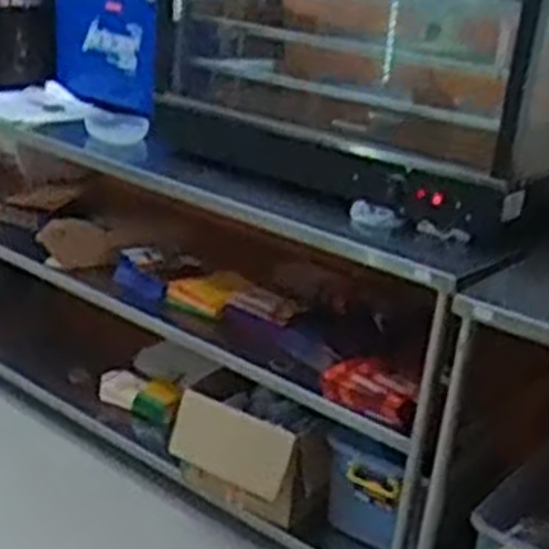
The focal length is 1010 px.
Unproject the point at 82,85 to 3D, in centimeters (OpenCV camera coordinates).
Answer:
(-46.2, -45.4, 243.8)

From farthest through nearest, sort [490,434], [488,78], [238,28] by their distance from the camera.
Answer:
1. [238,28]
2. [490,434]
3. [488,78]

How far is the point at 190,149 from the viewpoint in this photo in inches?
83.95

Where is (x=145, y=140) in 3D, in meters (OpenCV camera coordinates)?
(-0.279, -0.287, 2.182)

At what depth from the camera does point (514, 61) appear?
4.973 feet

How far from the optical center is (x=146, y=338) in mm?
2450

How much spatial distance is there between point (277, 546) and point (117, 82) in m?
1.142

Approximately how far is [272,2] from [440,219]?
1.944 feet

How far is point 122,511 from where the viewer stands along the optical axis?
2723mm

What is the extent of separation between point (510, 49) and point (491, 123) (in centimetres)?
19.3

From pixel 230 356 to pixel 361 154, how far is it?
0.595 meters

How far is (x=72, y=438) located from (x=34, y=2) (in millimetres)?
1164

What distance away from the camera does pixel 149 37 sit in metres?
2.203

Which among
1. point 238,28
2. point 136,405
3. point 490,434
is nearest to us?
point 490,434

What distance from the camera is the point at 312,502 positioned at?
2204 millimetres

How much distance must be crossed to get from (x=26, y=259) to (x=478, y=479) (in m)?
1.273

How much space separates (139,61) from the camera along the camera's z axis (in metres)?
2.285

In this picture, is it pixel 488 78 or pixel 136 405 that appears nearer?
pixel 488 78

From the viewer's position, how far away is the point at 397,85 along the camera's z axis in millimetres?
2073

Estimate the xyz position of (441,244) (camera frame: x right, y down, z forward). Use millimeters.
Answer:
(297, -53, 1841)

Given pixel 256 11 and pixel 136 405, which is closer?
pixel 256 11

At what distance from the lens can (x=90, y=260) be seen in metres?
2.408

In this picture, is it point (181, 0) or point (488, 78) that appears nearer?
point (488, 78)
